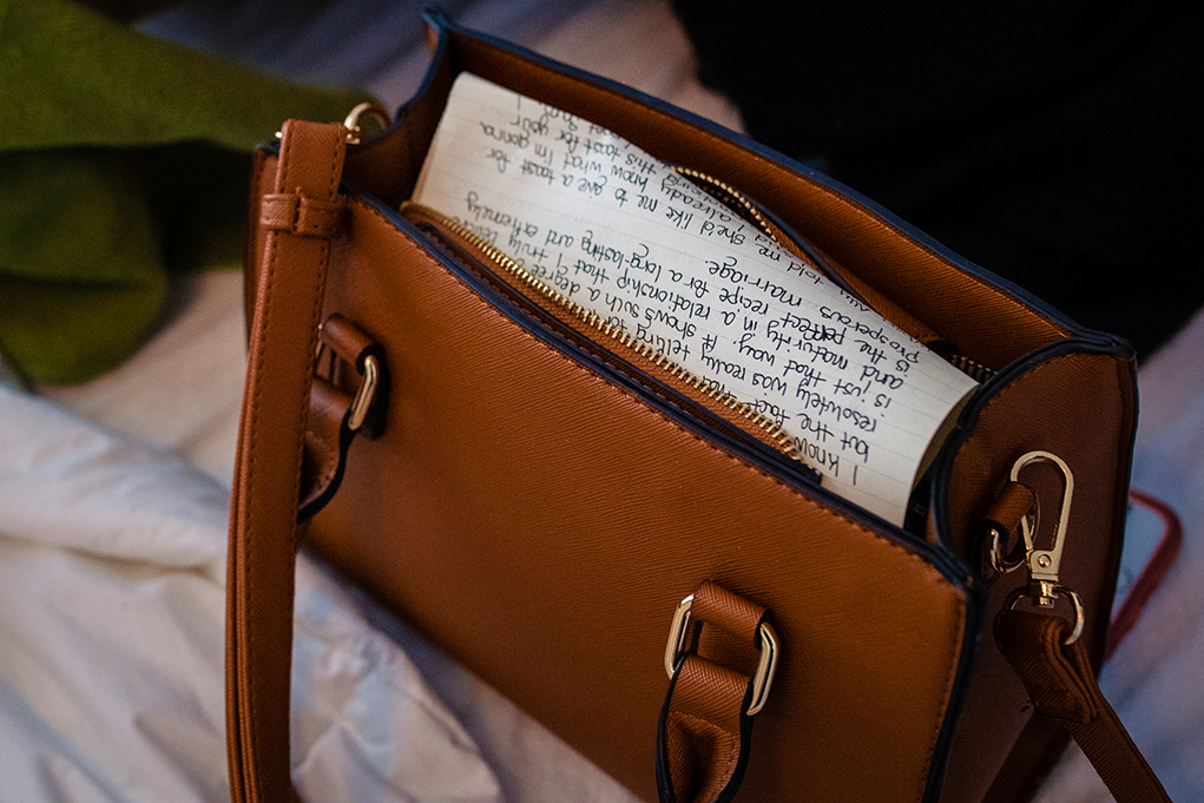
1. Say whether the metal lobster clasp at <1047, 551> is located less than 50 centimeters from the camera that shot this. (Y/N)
Y.
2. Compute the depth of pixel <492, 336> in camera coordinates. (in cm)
About 35.5 centimeters.
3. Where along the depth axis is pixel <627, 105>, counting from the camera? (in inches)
About 15.8 inches.
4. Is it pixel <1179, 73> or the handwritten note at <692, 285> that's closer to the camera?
The handwritten note at <692, 285>.
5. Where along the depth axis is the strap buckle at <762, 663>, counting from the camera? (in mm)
About 317 millimeters.
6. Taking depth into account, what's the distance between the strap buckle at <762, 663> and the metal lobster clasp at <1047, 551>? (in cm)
About 8.8 centimeters.
